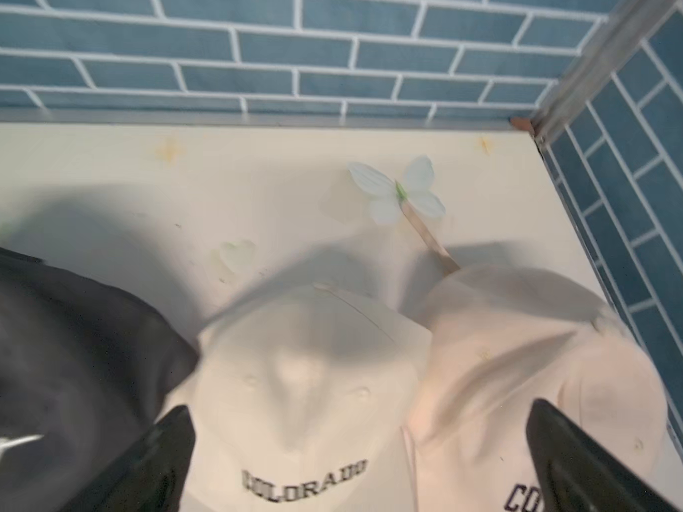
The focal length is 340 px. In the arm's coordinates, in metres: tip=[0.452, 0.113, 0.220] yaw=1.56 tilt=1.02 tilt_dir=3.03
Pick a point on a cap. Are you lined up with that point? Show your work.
Cap: at (298, 394)
Spot straight below the gripper: (320, 430)
Gap right in the picture: about -0.014 m
Gap up in the picture: about 0.017 m
Picture right, in the arm's axes = (cos(yaw), sin(yaw)) = (cos(1.56), sin(1.56)) = (0.011, 1.000)
Picture up, in the arm's axes = (-sin(yaw), cos(yaw)) = (-1.000, 0.011)
Move = gap right * picture right + gap up * picture up = -0.014 * (0.011, 1.000) + 0.017 * (-1.000, 0.011) = (-0.017, -0.014) m
Goal = tip + move = (0.452, 0.113) + (-0.017, -0.014) = (0.435, 0.099) m
Distance to move = sqrt((-0.017)^2 + (-0.014)^2) = 0.022 m
Lined up (within 0.02 m)? 0.022 >= 0.02, so no
